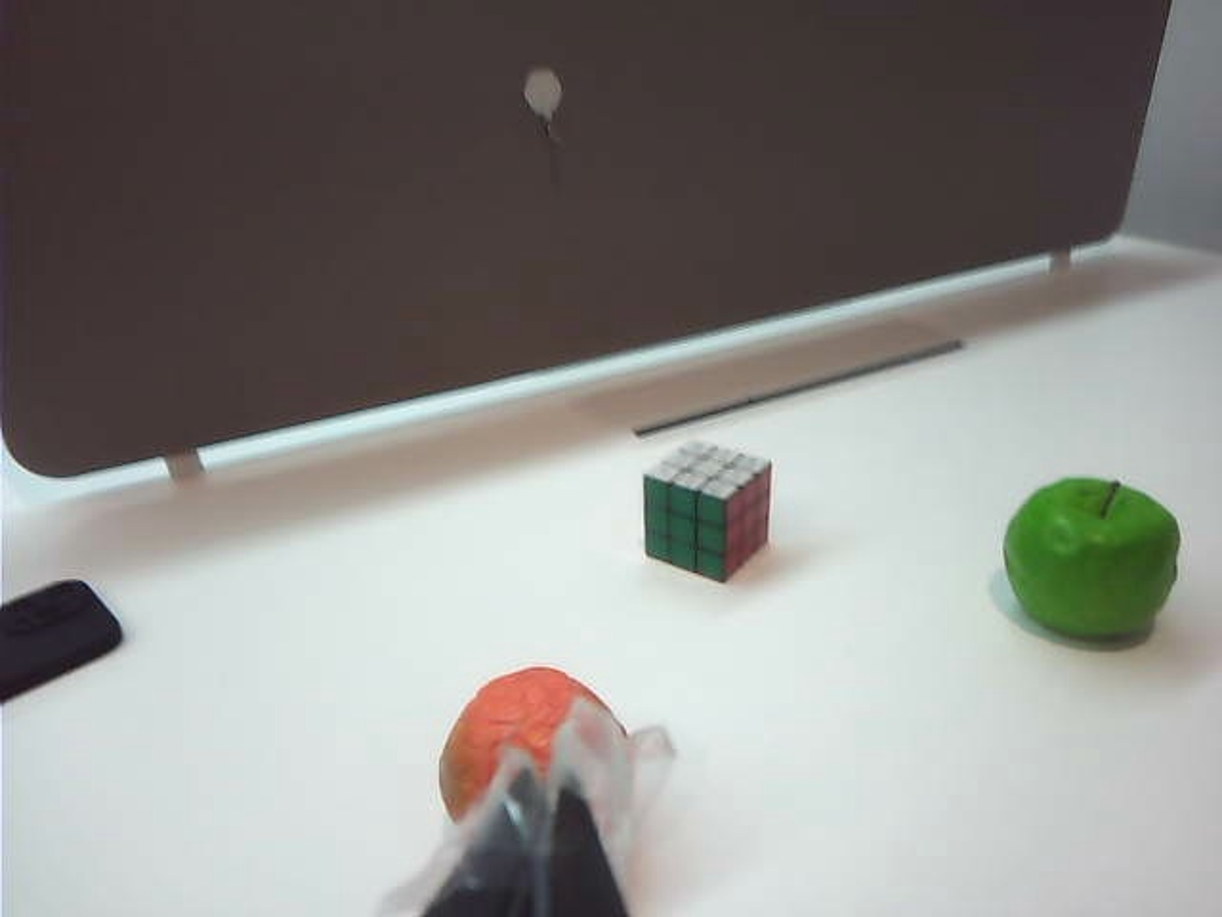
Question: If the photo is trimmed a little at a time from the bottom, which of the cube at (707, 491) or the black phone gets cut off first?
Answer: the black phone

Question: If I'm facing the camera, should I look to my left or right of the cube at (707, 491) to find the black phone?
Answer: right

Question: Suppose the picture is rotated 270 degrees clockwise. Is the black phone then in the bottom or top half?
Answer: bottom

